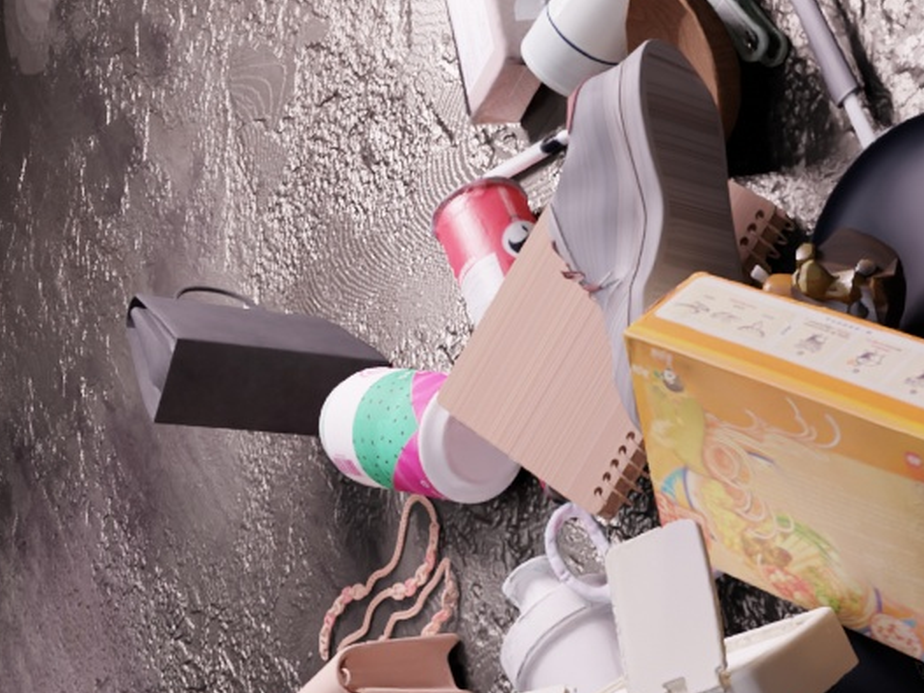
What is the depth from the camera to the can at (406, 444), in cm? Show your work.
Edge pixels: (318, 424), (519, 465)
Physical size across the view ~ 14.7 cm
Size in pixels = sqrt((519 - 318)**2 + (465 - 424)**2) = 205 px
Focal length ~ 1610 px
Distance from the camera = focal length * physical size / size in pixels = 1610 * 14.7 / 205 = 115.4 cm
